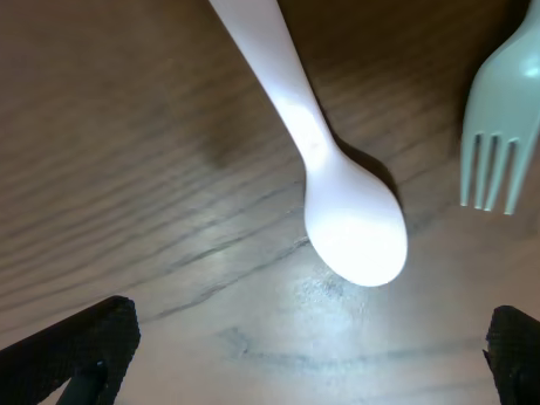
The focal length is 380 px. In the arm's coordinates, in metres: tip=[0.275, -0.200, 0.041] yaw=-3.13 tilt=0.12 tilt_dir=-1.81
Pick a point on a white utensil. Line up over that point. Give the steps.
White utensil: pixel (355, 227)
Going straight down, the gripper lands at: (305, 241)
Gap right in the picture ≈ 0.018 m
Gap up in the picture ≈ 0.009 m
Picture right, in the arm's axes = (cos(yaw), sin(yaw)) = (cos(-3.13), sin(-3.13)) = (-1.000, -0.012)
Picture up, in the arm's axes = (-sin(yaw), cos(yaw)) = (0.012, -1.000)
Move = gap right × picture right + gap up × picture up = 0.018 × (-1.000, -0.012) + 0.009 × (0.012, -1.000) = (-0.018, -0.009) m
Target = tip + move = (0.275, -0.200) + (-0.018, -0.009) = (0.257, -0.209) m
Length of the move = √((-0.018)² + (-0.009)²) = 0.02012 m
Lined up before moving (within 0.02 m)? 0.02012 ≥ 0.02, so no
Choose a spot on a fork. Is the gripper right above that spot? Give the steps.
Fork: pixel (514, 87)
Going straight down, the gripper lands at: (305, 241)
Gap right in the picture ≈ 0.066 m
Gap up in the picture ≈ 0.058 m
Picture right, in the arm's axes = (cos(yaw), sin(yaw)) = (cos(-3.13), sin(-3.13)) = (-1.000, -0.012)
Picture up, in the arm's axes = (-sin(yaw), cos(yaw)) = (0.012, -1.000)
Move = gap right × picture right + gap up × picture up = 0.066 × (-1.000, -0.012) + 0.058 × (0.012, -1.000) = (-0.065, -0.059) m
Target = tip + move = (0.275, -0.200) + (-0.065, -0.059) = (0.210, -0.259) m
Length of the move = √((-0.065)² + (-0.059)²) = 0.088 m
Lined up (within 0.02 m)? 0.088 ≥ 0.02, so no
